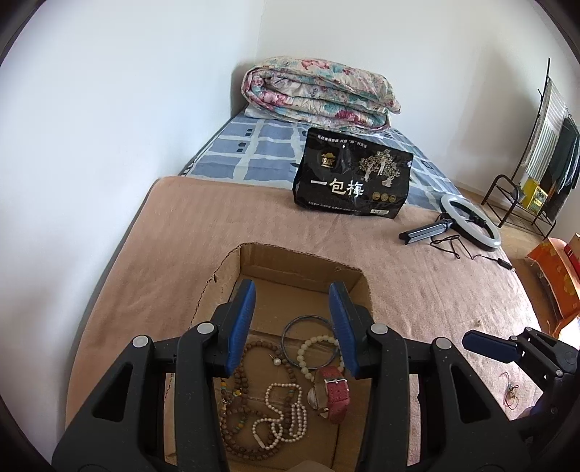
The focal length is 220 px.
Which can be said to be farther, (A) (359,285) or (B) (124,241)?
(B) (124,241)

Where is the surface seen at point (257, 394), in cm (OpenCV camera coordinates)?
(-3.6, 17.5, 18.8)

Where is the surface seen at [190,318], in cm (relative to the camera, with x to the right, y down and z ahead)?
(-12.4, 11.1, 24.1)

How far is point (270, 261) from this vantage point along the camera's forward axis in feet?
0.93

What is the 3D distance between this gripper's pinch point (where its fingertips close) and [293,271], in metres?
0.16

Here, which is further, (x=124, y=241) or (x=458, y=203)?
(x=458, y=203)

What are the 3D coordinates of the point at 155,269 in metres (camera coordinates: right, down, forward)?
(-0.199, 0.059, 0.281)

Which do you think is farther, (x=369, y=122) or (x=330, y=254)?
(x=369, y=122)

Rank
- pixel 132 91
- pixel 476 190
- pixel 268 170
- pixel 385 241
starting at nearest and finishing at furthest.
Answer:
pixel 132 91 → pixel 385 241 → pixel 268 170 → pixel 476 190

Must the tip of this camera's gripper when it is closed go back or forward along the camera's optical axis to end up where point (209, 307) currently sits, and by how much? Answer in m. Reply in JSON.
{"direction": "forward", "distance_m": 0.086}

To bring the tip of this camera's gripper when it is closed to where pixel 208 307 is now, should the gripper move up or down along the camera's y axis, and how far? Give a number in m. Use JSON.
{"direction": "down", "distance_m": 0.048}

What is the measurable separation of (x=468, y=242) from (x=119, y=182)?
2.587 feet

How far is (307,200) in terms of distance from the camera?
42.6 centimetres

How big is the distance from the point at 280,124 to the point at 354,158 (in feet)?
2.00

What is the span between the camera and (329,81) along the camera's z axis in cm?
80.0

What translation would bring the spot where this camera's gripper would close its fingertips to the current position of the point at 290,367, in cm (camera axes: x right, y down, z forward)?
(0.0, 12.0, 8.6)

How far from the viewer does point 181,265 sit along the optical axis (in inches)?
11.67

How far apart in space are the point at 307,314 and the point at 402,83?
1595mm

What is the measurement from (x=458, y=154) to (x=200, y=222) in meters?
2.04

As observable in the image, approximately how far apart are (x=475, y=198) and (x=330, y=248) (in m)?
2.09

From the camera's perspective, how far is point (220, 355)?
0.07 metres

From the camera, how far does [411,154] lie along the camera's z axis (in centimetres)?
40.0

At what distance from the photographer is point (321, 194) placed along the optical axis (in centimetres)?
41.3

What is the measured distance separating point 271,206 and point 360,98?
790mm

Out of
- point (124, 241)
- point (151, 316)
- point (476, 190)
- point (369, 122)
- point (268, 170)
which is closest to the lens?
point (151, 316)

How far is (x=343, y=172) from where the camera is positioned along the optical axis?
40.6 cm

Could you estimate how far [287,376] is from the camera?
20.9 cm
